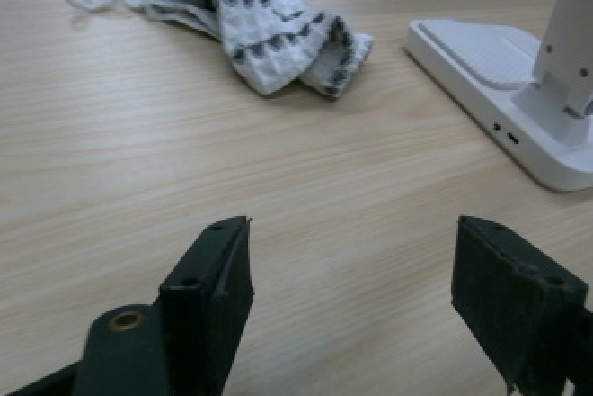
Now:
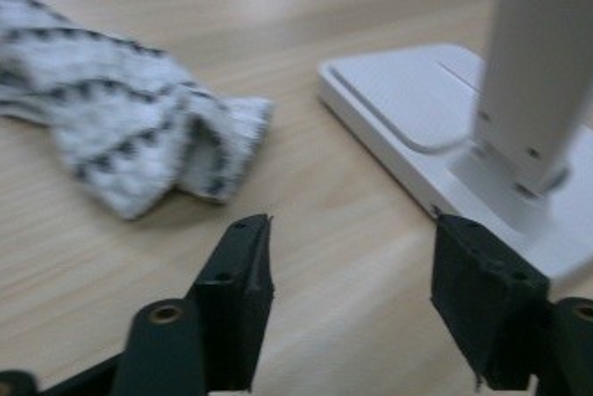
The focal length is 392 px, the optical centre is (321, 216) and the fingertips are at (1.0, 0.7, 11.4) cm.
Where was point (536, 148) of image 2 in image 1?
[587, 68]
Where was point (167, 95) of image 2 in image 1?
[298, 16]
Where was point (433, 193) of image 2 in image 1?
[497, 113]
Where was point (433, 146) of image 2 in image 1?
[500, 84]
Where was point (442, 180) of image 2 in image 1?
[505, 106]
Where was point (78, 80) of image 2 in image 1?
out of view
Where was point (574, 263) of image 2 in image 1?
out of view
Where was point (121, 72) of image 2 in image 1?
out of view
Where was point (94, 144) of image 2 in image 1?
[251, 37]
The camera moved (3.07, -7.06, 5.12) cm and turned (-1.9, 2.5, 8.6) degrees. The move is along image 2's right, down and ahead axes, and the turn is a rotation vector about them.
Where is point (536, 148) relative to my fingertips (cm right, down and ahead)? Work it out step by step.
Match in image 1: (587, 68)
Lens distortion: small
Without the rotation = (587, 68) rotated by (1.9, -2.5, -8.6) degrees = (541, 21)
Shift in y = 21 - 148 = -127 px
Pixels from centre = 21 - 216 = -195 px
Depth = (focal length * move down - pixels from centre * move ahead) / shift = (392 * (-7.06) - (-195) * 5.12) / (-127) = (-2767.52 - (-998.4)) / (-127) = -1769.12 / (-127) = 13.9 cm
Right of the camera = (x - centre x) * depth / focal length = (536 - 321) * 13.9 / 392 = 7.6 cm
Down from the camera = (y - centre y) * depth / focal length = (148 - 216) * 13.9 / 392 = -2.4 cm
Offset = (right, down, depth) - fingertips = (7.6, -2.4, 13.9) - (1.0, 0.7, 11.4) = (6.6, -3.1, 2.5) cm
Between the fingers? no
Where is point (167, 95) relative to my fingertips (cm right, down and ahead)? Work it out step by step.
Match in image 1: (298, 16)
Lens distortion: small
Without the rotation = (298, 16) rotated by (1.9, -2.5, -8.6) degrees = (249, 5)
Shift in y = 5 - 95 = -90 px
Pixels from centre = 5 - 216 = -211 px
Depth = (focal length * move down - pixels from centre * move ahead) / shift = (392 * (-7.06) - (-211) * 5.12) / (-90) = (-2767.52 - (-1080.32)) / (-90) = -1687.2 / (-90) = 18.7 cm
Right of the camera = (x - centre x) * depth / focal length = (167 - 321) * 18.7 / 392 = -7.3 cm
Down from the camera = (y - centre y) * depth / focal length = (95 - 216) * 18.7 / 392 = -5.8 cm
Offset = (right, down, depth) - fingertips = (-7.3, -5.8, 18.7) - (1.0, 0.7, 11.4) = (-8.3, -6.5, 7.3) cm
Between the fingers? no
